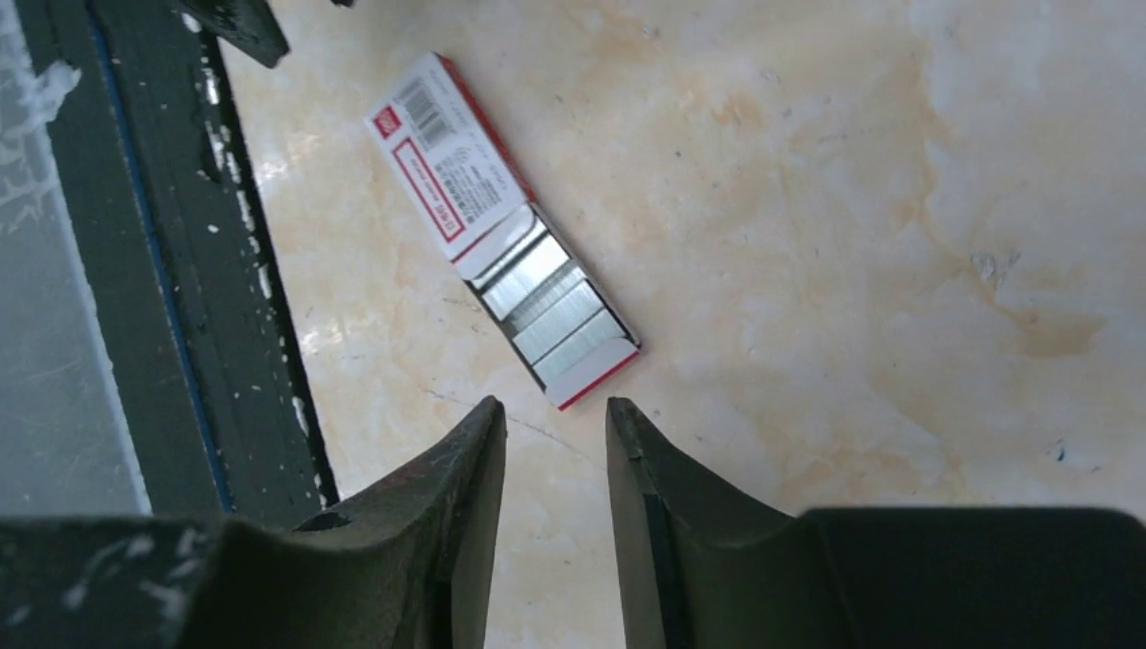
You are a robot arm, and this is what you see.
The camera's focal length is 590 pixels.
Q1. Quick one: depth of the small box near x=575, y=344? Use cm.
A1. 21cm

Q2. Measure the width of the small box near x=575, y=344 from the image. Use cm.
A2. 4cm

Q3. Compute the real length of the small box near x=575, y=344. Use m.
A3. 0.13m

